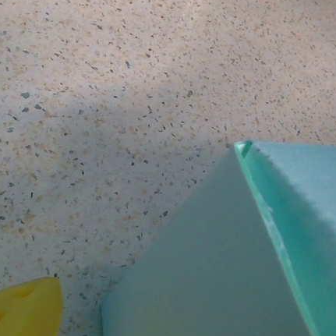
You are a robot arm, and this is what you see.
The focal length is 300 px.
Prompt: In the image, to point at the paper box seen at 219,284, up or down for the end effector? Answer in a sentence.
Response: Per the wrist feed, pointing the jaws at the paper box seen at 219,284 needs a move up.

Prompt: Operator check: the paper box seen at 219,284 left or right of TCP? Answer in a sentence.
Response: The paper box seen at 219,284 lies to the gripper's right.

